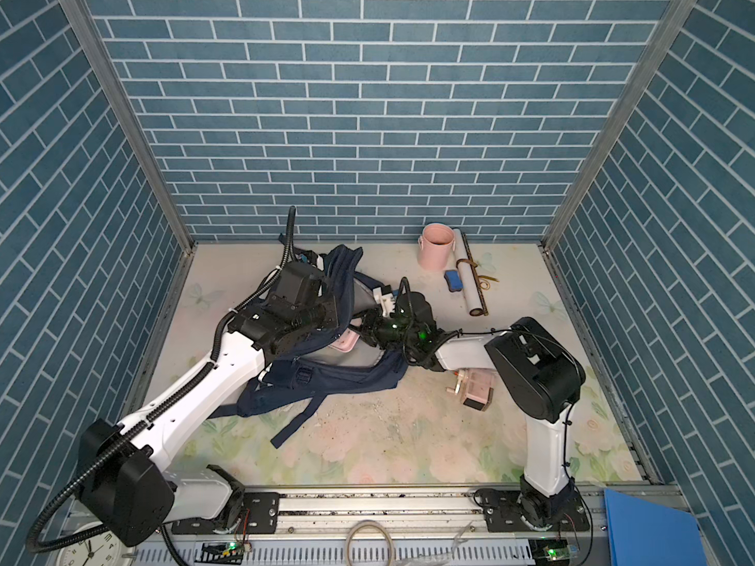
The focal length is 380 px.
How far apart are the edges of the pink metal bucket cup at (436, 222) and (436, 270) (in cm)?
14.8
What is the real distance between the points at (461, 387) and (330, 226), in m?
0.627
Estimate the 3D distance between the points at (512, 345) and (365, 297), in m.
0.496
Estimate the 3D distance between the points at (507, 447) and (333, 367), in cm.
42.4
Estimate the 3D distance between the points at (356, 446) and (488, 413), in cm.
31.6
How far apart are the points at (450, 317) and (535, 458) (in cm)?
48.0
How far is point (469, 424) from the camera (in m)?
0.871
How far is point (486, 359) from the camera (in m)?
0.616
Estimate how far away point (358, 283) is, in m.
1.014
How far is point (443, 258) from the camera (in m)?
1.140
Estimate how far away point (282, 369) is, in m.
0.900
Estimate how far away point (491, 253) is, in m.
1.228
